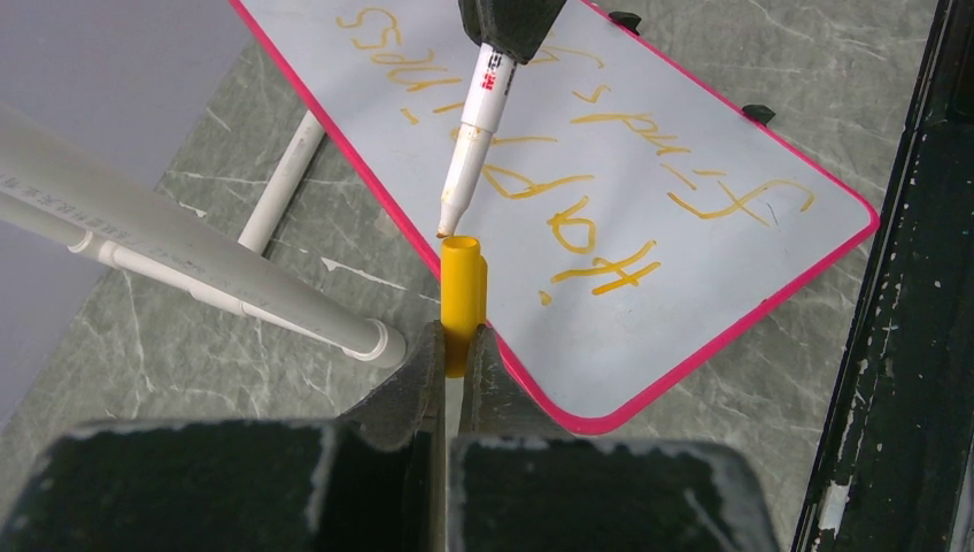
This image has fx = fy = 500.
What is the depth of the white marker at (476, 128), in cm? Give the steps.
True span ≈ 4.7 cm
Endpoints: (446, 236), (499, 52)
Span in pixels = √((499 − 446)² + (236 − 52)²) = 191 px
Distance = focal length × true span / span in pixels = 500 × 4.7 / 191 = 12.3 cm
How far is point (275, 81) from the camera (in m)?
0.595
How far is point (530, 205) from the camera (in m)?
0.267
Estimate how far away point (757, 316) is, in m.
0.248
